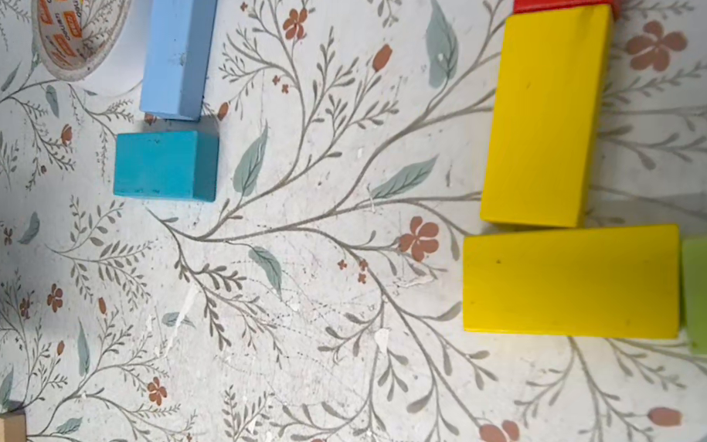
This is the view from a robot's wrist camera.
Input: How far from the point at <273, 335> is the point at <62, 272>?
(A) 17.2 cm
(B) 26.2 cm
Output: (A)
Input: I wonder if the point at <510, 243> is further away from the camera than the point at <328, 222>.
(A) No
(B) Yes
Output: (A)
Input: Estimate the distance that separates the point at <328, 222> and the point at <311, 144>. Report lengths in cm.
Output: 3.3 cm
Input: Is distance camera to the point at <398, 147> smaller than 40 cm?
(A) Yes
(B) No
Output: (A)
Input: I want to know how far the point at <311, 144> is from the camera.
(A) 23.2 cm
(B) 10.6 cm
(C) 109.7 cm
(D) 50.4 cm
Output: (A)
